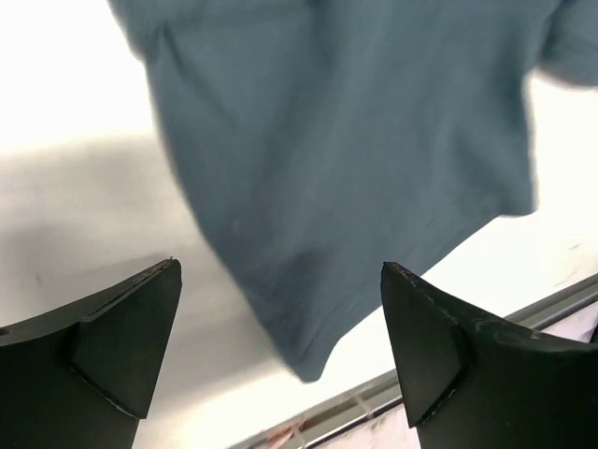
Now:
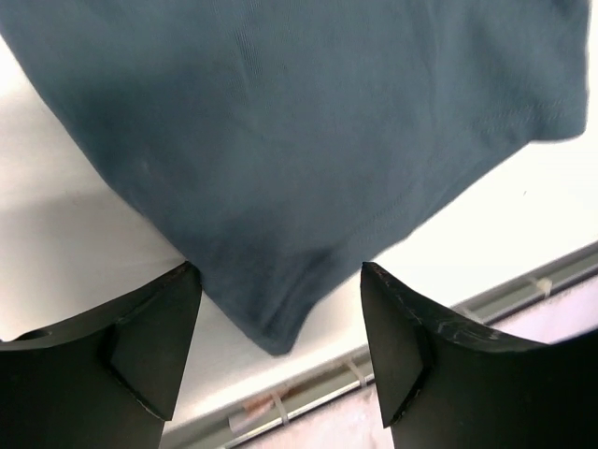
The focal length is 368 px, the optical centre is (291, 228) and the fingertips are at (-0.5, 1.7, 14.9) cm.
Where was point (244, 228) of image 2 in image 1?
[295, 271]
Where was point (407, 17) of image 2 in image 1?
[415, 129]
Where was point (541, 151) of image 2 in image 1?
[506, 223]
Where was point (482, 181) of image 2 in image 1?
[464, 244]
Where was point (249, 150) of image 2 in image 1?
[306, 214]
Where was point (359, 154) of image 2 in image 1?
[379, 220]
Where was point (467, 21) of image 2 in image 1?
[453, 133]
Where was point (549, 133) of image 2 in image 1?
[510, 211]
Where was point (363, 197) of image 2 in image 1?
[380, 253]
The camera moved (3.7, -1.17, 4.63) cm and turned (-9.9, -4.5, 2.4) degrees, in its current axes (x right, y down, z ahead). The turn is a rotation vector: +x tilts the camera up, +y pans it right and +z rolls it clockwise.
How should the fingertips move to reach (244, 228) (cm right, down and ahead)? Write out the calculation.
Match in image 1: (295, 271)
Lens distortion: small
Without the rotation = (295, 271) rotated by (9.9, 4.5, -2.4) degrees = (324, 206)
Disparity in x = 324 - 244 = 80 px
Pixels from centre = 324 - 291 = 33 px
Depth = (focal length · move right - pixels from centre · move ahead) / disparity = (368 · 3.7 - 33 · 4.63) / 80 = (1361.6 - 152.79) / 80 = 1208.81 / 80 = 15.1 cm
Right of the camera = (x - centre x) · depth / focal length = (244 - 291) · 15.1 / 368 = -1.9 cm
Down from the camera = (y - centre y) · depth / focal length = (228 - 228) · 15.1 / 368 = 0.0 cm
From the fingertips = (right, down, depth) - fingertips = (-1.9, 0.0, 15.1) - (-0.5, 1.7, 14.9) = (-1.4, -1.7, 0.2) cm
Between the fingers? maybe
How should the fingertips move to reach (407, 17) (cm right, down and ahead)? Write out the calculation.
Match in image 1: (415, 129)
Lens distortion: small
Without the rotation = (415, 129) rotated by (9.9, 4.5, -2.4) degrees = (452, 46)
Disparity in x = 452 - 407 = 45 px
Pixels from centre = 452 - 291 = 161 px
Depth = (focal length · move right - pixels from centre · move ahead) / disparity = (368 · 3.7 - 161 · 4.63) / 45 = (1361.6 - 745.43) / 45 = 616.17 / 45 = 13.7 cm
Right of the camera = (x - centre x) · depth / focal length = (407 - 291) · 13.7 / 368 = 4.3 cm
Down from the camera = (y - centre y) · depth / focal length = (17 - 228) · 13.7 / 368 = -7.9 cm
From the fingertips = (right, down, depth) - fingertips = (4.3, -7.9, 13.7) - (-0.5, 1.7, 14.9) = (4.8, -9.6, -1.2) cm
Between the fingers? no
